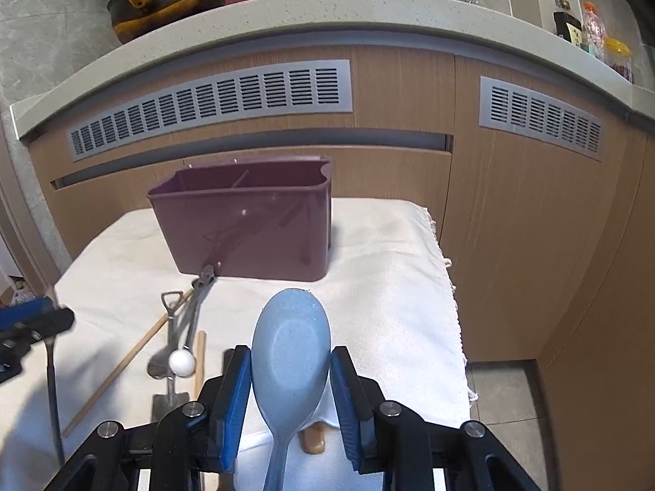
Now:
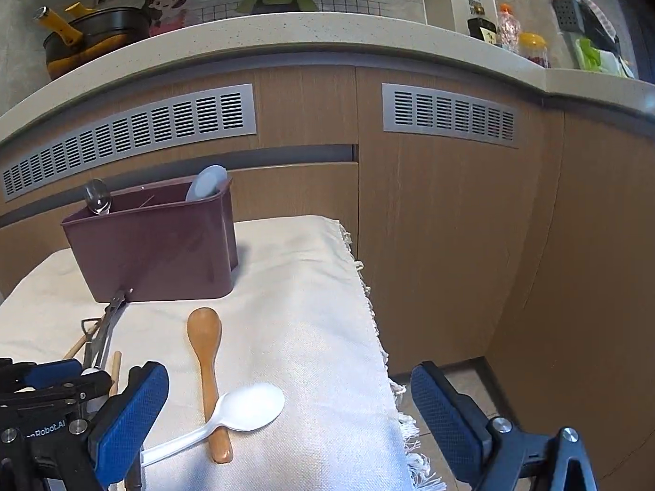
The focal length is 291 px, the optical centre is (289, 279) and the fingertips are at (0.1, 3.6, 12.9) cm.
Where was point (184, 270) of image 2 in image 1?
[278, 250]
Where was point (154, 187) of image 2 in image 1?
[247, 161]
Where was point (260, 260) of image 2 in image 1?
[352, 245]
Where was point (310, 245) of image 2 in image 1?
[403, 236]
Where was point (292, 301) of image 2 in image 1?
[387, 297]
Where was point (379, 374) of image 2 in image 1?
[460, 381]
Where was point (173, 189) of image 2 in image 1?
[270, 166]
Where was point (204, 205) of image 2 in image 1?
[309, 192]
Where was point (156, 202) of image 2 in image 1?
[256, 183]
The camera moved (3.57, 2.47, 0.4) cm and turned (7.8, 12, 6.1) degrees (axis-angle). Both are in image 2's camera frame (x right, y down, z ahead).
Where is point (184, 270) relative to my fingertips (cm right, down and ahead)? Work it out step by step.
Same point in image 1: (278, 250)
Lens distortion: too large to triangulate
Depth by eye ≈ 26.8 cm
Right of the camera ≈ -10.1 cm
Down from the camera ≈ -0.8 cm
From the fingertips = (right, down, depth) - fingertips = (-10.1, -0.8, 26.8) - (0.1, 3.6, 12.9) = (-10.2, -4.4, 13.9) cm
Would closing now pinch that exact spot? no
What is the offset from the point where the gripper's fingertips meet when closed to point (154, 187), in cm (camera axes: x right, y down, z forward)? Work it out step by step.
Same point in image 1: (247, 161)
Lens distortion: too large to triangulate
Depth by eye ≈ 29.4 cm
Right of the camera ≈ -15.4 cm
Down from the camera ≈ -10.5 cm
From the fingertips = (right, down, depth) - fingertips = (-15.4, -10.5, 29.4) - (0.1, 3.6, 12.9) = (-15.5, -14.1, 16.5) cm
Would closing now pinch that exact spot? no
